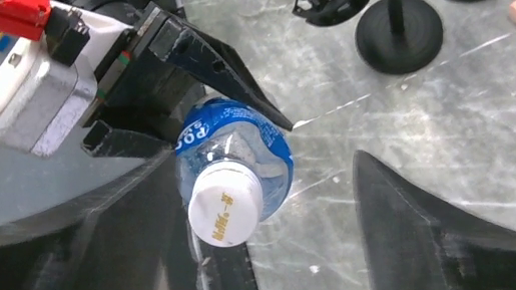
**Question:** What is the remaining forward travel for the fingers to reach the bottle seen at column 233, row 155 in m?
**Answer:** ~0.020m

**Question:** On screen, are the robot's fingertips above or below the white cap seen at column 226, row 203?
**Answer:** above

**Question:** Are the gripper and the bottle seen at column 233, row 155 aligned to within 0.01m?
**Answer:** no

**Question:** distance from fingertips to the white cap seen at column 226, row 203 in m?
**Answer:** ~0.027m

